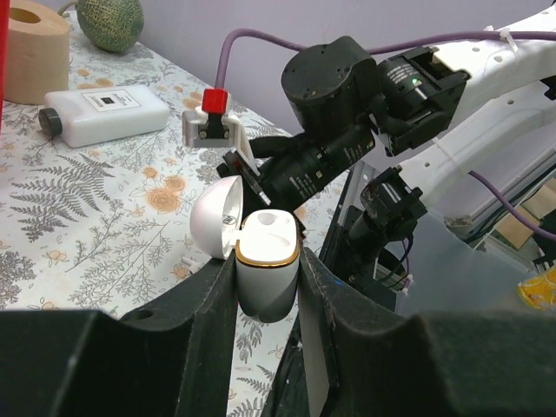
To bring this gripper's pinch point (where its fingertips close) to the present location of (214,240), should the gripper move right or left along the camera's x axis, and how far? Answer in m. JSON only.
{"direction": "left", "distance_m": 0.018}

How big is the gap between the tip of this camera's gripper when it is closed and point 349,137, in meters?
0.194

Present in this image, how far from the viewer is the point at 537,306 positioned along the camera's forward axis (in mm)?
672

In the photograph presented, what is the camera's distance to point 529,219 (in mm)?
863

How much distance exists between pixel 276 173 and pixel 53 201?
27.9 centimetres

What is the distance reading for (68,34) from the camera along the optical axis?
47.5 centimetres

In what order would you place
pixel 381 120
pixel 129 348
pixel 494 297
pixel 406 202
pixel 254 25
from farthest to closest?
pixel 254 25 → pixel 494 297 → pixel 406 202 → pixel 381 120 → pixel 129 348

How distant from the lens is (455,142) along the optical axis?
0.442m

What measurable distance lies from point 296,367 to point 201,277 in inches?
12.93

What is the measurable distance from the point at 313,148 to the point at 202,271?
226 millimetres

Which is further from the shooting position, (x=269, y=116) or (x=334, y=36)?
(x=269, y=116)

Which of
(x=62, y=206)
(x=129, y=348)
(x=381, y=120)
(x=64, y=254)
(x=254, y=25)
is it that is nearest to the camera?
(x=129, y=348)

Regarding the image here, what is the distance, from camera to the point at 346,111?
0.897 ft

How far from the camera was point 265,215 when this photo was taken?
13.8 centimetres

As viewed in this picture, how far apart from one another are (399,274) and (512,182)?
350 millimetres

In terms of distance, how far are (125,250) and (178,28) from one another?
1.939 feet

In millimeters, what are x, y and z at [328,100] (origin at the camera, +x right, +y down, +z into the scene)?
(43, -83, 255)

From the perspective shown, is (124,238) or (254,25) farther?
(254,25)

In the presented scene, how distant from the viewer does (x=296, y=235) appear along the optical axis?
4.90 inches

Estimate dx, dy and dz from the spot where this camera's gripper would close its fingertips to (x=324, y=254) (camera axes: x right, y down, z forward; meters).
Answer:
(0.085, 0.049, 0.388)

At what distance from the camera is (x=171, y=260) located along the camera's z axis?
414 mm

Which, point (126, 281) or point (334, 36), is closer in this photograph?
point (126, 281)

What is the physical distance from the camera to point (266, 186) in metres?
0.300

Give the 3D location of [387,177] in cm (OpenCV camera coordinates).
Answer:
(16.4, -4.8, 47.9)

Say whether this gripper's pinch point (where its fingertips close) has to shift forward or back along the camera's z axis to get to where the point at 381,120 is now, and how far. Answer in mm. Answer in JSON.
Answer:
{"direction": "forward", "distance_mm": 147}

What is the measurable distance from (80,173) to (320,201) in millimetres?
389

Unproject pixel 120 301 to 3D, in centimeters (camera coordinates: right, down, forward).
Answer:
(-15.8, 9.3, 35.4)
